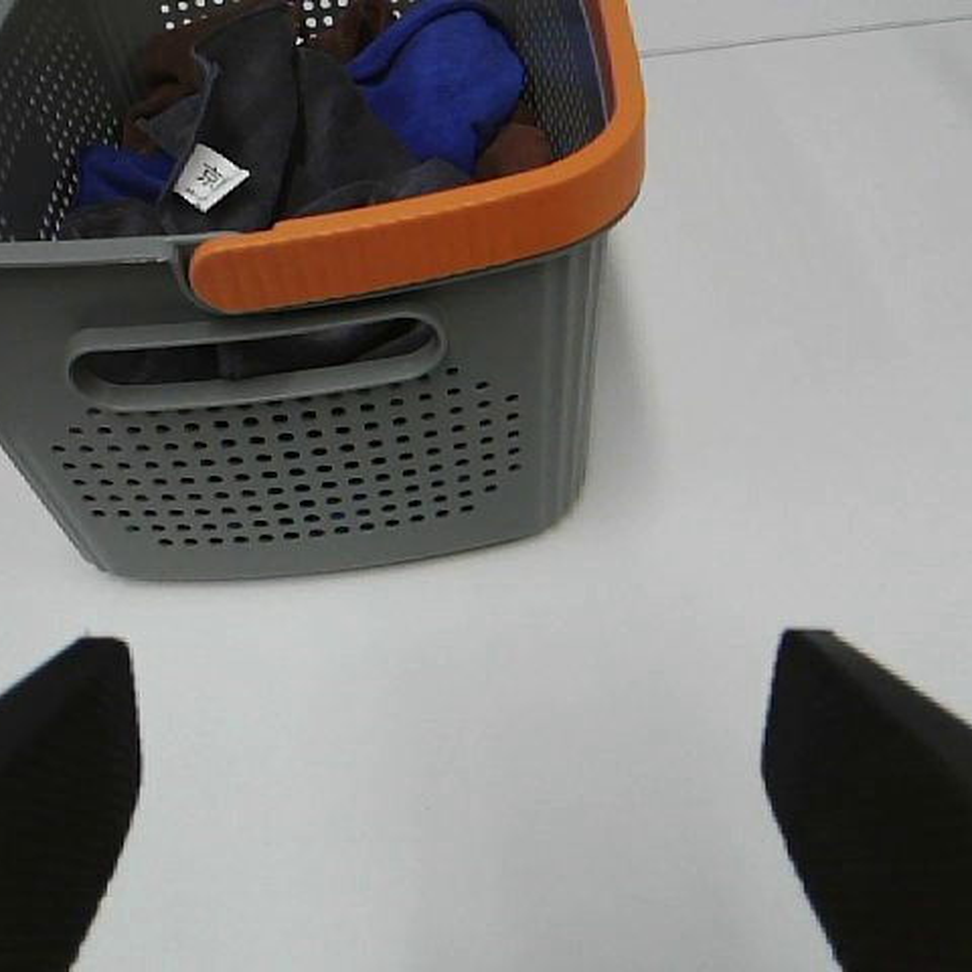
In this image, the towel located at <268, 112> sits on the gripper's left.
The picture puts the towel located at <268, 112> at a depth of forty-seven centimetres.
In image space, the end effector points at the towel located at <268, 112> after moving up.
